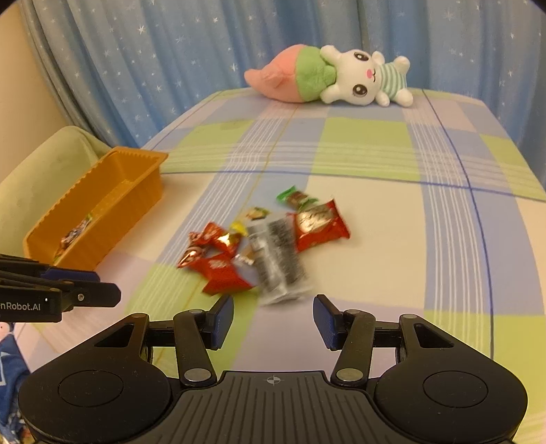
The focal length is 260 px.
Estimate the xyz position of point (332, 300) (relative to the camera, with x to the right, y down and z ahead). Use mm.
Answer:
(52, 68, 215)

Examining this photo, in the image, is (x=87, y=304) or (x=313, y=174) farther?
(x=313, y=174)

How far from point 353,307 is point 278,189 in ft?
0.605

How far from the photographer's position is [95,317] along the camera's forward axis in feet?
0.816

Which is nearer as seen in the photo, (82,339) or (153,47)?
(82,339)

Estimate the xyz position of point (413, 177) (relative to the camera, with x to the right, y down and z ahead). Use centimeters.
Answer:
(18.1, -6.0, 29.9)

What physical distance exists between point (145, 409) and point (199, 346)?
29mm

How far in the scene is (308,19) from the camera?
600mm

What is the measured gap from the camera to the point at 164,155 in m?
0.347

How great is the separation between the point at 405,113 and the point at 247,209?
36.1cm

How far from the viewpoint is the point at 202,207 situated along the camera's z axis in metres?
0.344

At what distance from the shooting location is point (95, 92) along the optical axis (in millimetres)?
945

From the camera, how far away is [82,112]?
3.372 ft

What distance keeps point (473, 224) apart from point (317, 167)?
21.8cm

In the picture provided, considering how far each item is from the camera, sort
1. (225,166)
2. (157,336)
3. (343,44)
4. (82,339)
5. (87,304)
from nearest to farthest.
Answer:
1. (157,336)
2. (87,304)
3. (82,339)
4. (225,166)
5. (343,44)

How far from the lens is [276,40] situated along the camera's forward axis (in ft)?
2.096

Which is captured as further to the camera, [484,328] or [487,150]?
[487,150]

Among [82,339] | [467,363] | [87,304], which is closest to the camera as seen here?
[467,363]

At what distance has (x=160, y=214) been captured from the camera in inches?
14.07

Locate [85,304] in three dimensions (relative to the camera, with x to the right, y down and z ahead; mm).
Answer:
(-132, 55, 141)

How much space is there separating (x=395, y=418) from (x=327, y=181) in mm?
306

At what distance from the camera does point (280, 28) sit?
610 millimetres

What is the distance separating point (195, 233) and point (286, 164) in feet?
0.542
